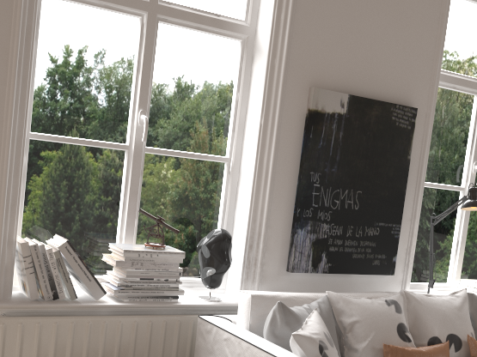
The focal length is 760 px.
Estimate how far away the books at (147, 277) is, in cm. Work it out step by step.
Edge pixels: (106, 276), (179, 277)
Real size ≈ 32.8 cm
Size in the image = √((179 - 106)² + (277 - 276)²) = 73 px
Depth = focal length · real size / size in the image = 760 · 32.8 / 73 = 341.5 cm
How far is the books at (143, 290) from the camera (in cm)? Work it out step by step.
Edge pixels: (105, 289), (183, 291)
Real size ≈ 35.1 cm
Size in the image = √((183 - 105)² + (291 - 289)²) = 78 px
Depth = focal length · real size / size in the image = 760 · 35.1 / 78 = 342.0 cm
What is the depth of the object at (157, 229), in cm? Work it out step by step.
Edge pixels: (139, 209), (179, 233)
Real size ≈ 20.7 cm
Size in the image = √((179 - 139)² + (233 - 209)²) = 47 px
Depth = focal length · real size / size in the image = 760 · 20.7 / 47 = 334.7 cm
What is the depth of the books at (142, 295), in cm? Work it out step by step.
Edge pixels: (107, 294), (178, 294)
Real size ≈ 31.5 cm
Size in the image = 178 - 107 = 71 px
Depth = focal length · real size / size in the image = 760 · 31.5 / 71 = 337.2 cm
